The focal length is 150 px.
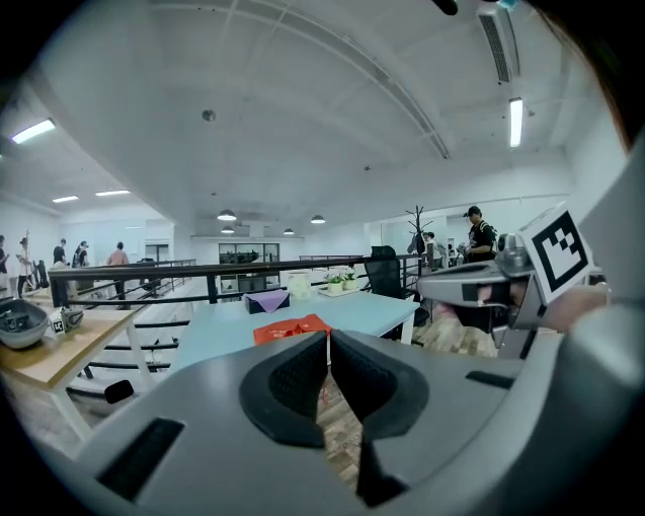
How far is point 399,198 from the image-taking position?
12.803 feet

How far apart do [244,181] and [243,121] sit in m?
2.056

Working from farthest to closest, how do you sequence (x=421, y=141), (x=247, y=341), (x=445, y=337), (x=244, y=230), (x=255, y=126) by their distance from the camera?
(x=244, y=230) → (x=421, y=141) → (x=255, y=126) → (x=445, y=337) → (x=247, y=341)

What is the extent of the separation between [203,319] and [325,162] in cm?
402.7

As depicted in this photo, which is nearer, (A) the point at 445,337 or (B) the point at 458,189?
(A) the point at 445,337

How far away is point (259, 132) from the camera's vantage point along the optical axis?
2.356 meters

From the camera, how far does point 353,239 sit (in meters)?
5.508

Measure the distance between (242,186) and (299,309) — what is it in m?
4.600

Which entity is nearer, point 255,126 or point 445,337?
point 445,337

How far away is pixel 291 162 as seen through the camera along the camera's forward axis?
3408 millimetres

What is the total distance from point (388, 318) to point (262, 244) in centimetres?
618.4

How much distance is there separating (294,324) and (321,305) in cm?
33.6

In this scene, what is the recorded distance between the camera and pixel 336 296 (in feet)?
3.665

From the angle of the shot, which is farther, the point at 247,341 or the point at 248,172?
the point at 248,172

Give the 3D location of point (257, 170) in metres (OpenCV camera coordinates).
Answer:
(-1.704, -2.277, 3.509)

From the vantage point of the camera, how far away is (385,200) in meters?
4.190

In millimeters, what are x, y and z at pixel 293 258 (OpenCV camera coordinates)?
(-1238, 1, 6370)

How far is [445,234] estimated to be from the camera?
13.534 feet

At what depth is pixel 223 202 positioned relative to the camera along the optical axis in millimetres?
4676

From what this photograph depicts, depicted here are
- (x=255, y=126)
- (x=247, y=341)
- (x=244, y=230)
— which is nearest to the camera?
(x=247, y=341)

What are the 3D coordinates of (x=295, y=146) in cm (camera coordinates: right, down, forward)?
(-60.5, -243.6, 287.3)

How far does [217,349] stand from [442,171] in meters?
4.844

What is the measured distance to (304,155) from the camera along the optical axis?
319.2cm
